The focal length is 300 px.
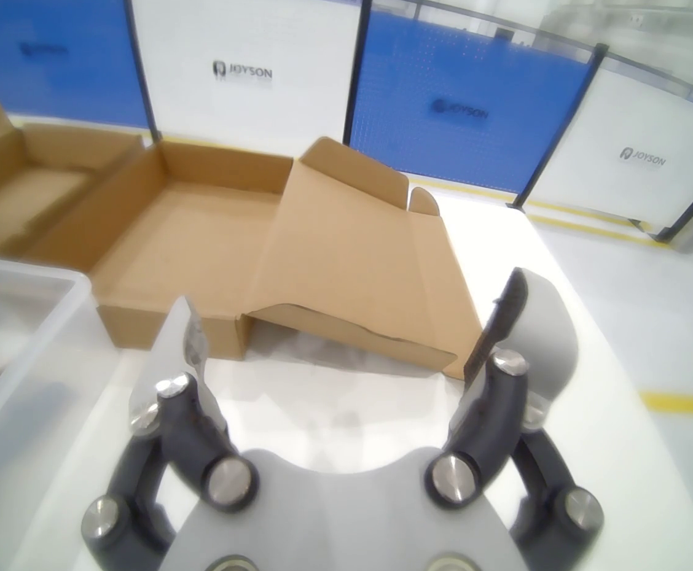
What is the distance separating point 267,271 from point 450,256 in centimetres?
29.0

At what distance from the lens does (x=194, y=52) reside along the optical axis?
188.2 cm

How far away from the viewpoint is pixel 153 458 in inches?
2.97

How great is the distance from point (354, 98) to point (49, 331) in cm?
225.8

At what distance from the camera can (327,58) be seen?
1.86 meters

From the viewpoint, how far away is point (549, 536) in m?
0.06

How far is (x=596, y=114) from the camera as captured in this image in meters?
2.00

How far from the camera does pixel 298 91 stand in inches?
79.00

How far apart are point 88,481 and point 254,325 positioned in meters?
0.18

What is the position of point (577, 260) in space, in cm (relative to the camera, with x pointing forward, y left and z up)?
(214.4, -173.7, 18.9)

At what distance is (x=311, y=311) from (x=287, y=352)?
92 mm

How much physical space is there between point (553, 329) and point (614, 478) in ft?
1.05

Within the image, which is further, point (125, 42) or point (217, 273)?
point (125, 42)

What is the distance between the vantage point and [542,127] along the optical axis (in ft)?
6.81

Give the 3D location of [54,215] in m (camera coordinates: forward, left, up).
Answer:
(0.303, 0.316, 0.076)

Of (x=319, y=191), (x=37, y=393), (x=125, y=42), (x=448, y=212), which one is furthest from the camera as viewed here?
(x=125, y=42)

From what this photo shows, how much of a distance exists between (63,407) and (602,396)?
1.674 ft

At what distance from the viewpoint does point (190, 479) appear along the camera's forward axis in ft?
0.20

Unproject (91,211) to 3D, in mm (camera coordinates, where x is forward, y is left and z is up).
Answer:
(330, 296, 85)

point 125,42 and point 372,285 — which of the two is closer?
point 372,285

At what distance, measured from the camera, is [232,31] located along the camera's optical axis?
70.57 inches

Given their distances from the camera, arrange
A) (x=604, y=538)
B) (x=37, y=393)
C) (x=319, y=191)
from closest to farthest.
(x=37, y=393) → (x=604, y=538) → (x=319, y=191)

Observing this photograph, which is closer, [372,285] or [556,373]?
[556,373]
